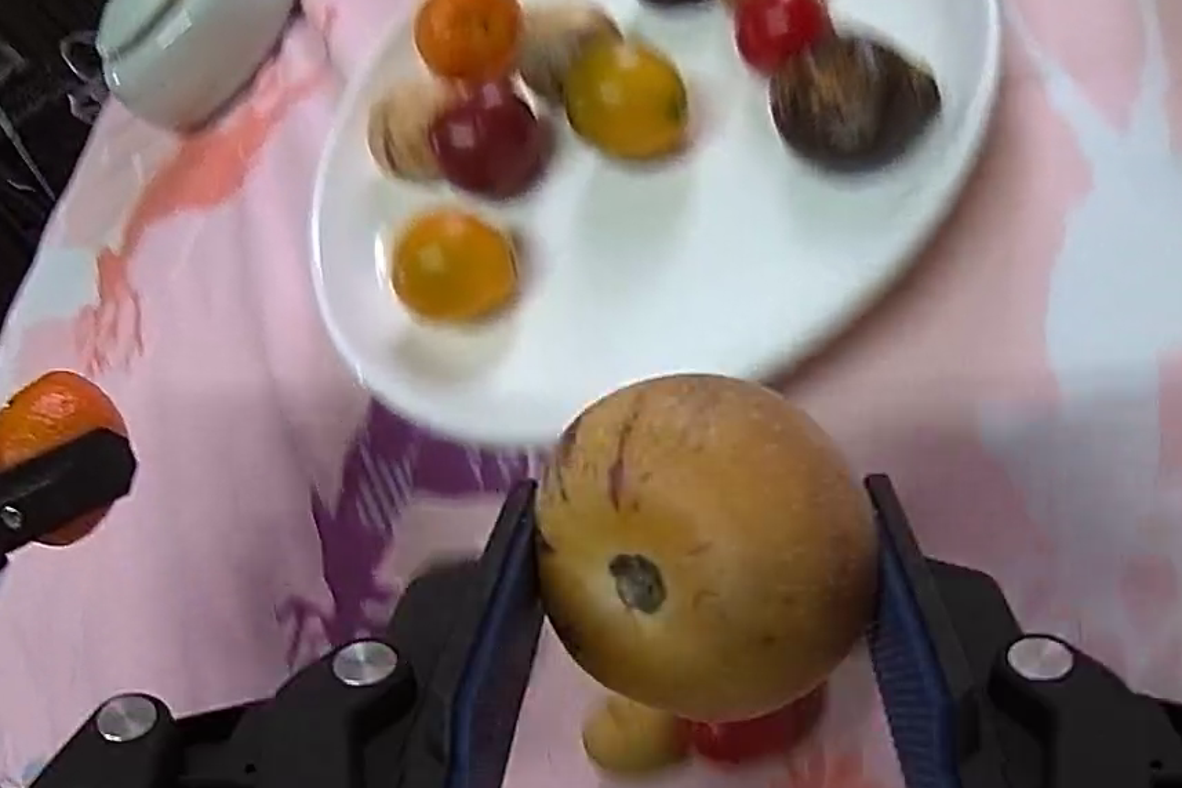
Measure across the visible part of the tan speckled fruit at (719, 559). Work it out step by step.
Actual size ≈ 4.2 cm
Endpoints: (542, 599), (874, 526)
Apparent size = sqrt((874 - 542)^2 + (599 - 526)^2) = 340 px
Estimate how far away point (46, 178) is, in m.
1.264
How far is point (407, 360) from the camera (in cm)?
26.7
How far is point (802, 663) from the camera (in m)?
0.094
